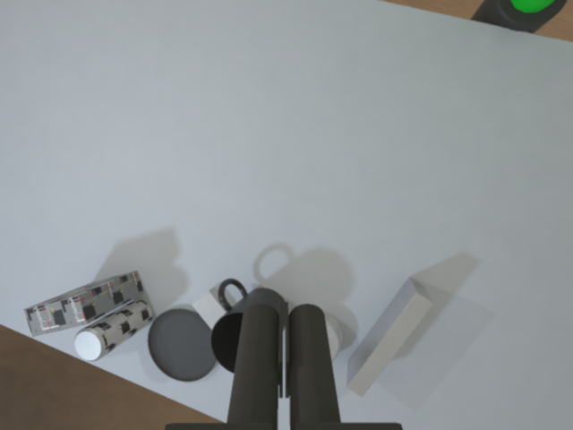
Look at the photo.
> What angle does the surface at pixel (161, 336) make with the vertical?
89 deg
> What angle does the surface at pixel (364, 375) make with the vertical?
90 deg
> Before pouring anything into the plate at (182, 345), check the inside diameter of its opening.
5.3 inches
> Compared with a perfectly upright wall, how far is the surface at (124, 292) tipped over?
0 deg
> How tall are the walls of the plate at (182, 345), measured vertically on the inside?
0.3 inches
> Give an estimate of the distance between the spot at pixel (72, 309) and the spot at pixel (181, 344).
8.0 inches
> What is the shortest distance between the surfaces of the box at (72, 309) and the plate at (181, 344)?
1.9 inches
